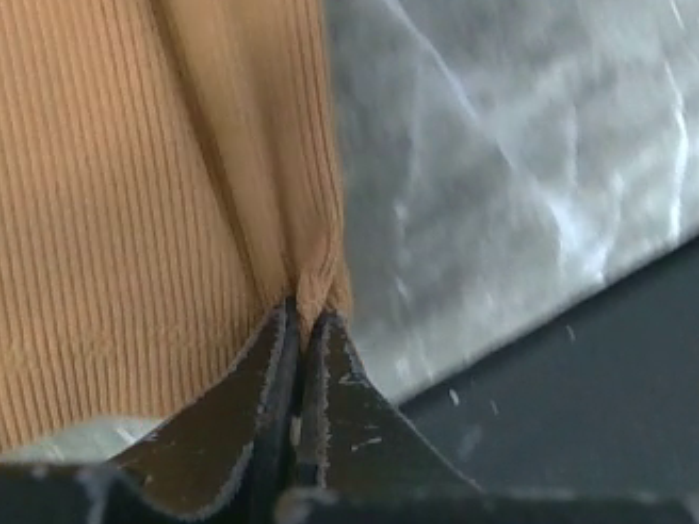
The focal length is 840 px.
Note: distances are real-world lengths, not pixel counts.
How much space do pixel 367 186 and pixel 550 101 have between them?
3.8 centimetres

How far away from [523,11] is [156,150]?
0.223 ft

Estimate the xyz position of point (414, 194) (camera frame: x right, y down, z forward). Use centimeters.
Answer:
(1.2, -1.3, 15.6)

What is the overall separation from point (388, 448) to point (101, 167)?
7.6 centimetres

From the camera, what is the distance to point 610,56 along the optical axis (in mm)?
154

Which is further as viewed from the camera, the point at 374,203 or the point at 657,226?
the point at 657,226

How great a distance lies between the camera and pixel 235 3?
0.438 feet

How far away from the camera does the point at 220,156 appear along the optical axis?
144 mm

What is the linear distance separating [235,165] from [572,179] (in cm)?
6.7

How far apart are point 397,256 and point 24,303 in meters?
0.07

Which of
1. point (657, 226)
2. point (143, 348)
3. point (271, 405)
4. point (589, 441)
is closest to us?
point (271, 405)

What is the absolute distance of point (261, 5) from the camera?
0.13 m

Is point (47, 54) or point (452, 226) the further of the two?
point (452, 226)

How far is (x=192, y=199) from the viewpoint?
14.3cm

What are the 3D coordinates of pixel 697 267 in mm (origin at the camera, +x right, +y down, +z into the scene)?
(76, 1, 181)

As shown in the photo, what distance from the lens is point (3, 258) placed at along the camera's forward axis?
0.14 metres

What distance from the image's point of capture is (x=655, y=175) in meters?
0.17

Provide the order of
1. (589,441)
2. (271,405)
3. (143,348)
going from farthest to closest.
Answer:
1. (589,441)
2. (143,348)
3. (271,405)

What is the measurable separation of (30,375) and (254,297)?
0.04 metres

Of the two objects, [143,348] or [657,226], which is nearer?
[143,348]

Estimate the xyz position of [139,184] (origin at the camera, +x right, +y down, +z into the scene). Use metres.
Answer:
(-0.035, -0.013, 0.139)

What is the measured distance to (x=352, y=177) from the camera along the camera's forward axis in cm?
15.1

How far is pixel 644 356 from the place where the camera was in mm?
188
